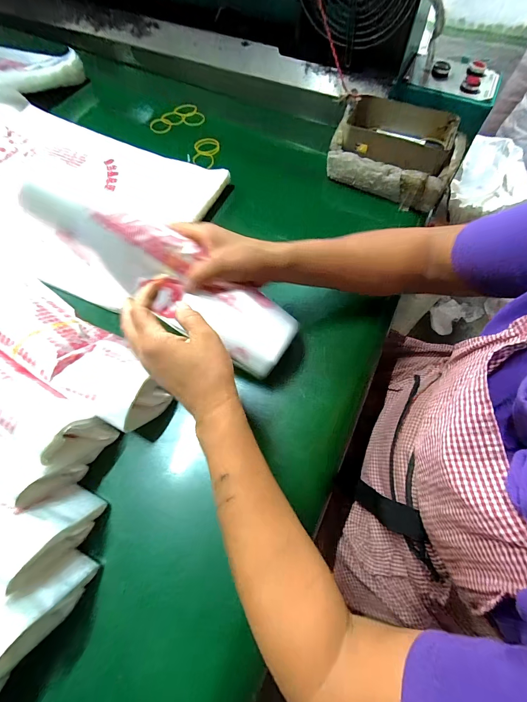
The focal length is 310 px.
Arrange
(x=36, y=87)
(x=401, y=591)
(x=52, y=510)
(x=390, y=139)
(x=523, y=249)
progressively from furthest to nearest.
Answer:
(x=36, y=87), (x=390, y=139), (x=401, y=591), (x=52, y=510), (x=523, y=249)

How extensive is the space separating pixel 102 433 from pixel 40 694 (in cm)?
21.5

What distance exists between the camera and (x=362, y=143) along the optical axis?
1.566 ft

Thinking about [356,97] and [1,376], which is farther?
[356,97]

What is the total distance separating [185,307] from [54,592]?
0.858 ft

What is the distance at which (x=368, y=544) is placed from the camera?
15.96 inches

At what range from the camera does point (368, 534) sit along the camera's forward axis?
0.412m

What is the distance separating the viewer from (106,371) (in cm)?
33.9

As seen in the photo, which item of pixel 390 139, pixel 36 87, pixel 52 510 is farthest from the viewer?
pixel 36 87

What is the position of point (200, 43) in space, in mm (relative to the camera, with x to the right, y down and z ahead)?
(-119, -595, 590)

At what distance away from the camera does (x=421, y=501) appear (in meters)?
0.264

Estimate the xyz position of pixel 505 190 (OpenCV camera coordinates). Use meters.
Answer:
(0.659, -0.436, 0.776)

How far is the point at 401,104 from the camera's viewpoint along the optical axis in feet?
1.569

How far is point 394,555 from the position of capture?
14.80 inches

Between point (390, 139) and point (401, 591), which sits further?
point (390, 139)

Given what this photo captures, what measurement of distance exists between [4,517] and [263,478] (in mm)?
220

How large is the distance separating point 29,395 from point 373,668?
1.158 ft

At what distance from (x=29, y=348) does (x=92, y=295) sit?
0.117 meters

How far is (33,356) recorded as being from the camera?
341 mm

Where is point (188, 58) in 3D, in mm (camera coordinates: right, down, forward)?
(-148, -587, 615)

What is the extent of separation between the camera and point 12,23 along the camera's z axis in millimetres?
732

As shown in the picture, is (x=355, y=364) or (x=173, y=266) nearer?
(x=173, y=266)

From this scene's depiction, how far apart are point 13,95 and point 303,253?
2.066 feet
